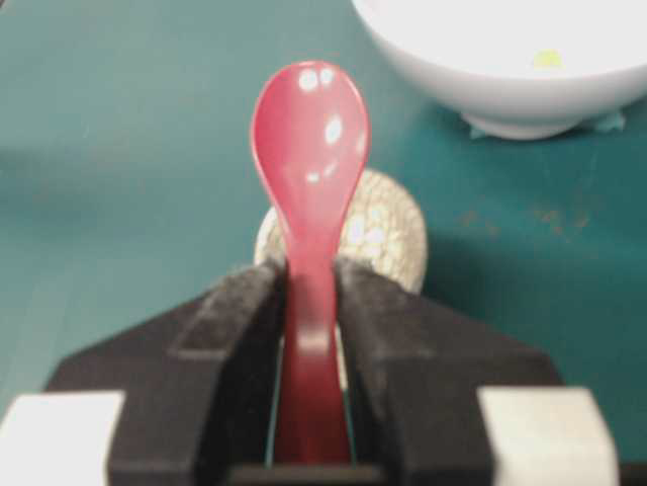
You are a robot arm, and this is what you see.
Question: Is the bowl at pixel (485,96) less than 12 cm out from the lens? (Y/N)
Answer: N

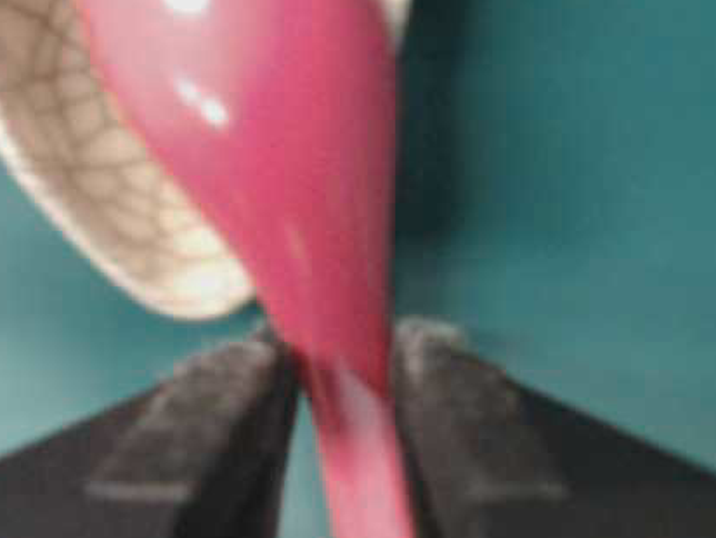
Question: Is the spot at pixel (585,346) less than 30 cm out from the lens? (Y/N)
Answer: Y

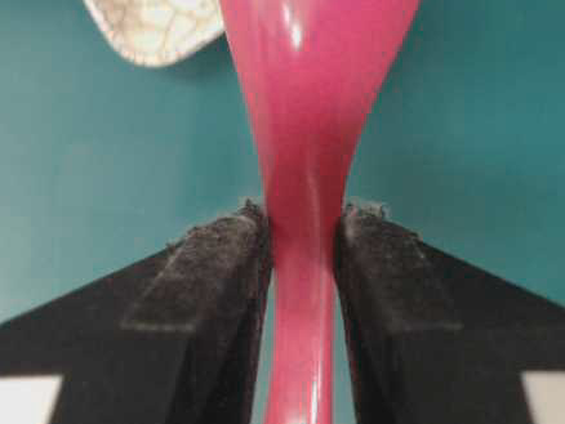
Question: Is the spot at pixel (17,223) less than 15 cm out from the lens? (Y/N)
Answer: N

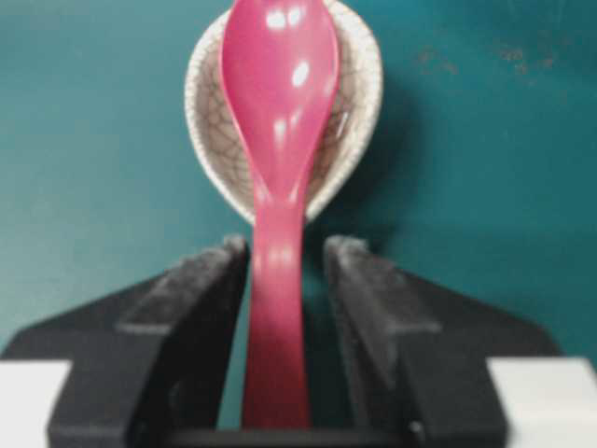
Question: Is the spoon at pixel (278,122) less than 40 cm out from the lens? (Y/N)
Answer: Y

